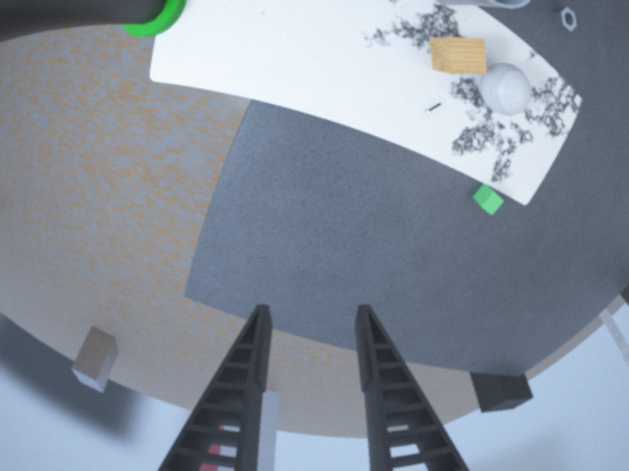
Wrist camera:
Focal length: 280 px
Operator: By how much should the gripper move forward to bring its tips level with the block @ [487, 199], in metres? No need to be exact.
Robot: 0.23 m
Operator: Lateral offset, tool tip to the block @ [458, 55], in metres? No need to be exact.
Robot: 0.15 m to the right
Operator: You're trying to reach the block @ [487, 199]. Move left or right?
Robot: right
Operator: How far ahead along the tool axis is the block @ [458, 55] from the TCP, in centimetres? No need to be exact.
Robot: 21 cm
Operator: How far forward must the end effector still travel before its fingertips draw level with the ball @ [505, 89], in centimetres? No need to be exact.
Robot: 20 cm
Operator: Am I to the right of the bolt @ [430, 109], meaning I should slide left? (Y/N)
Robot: N
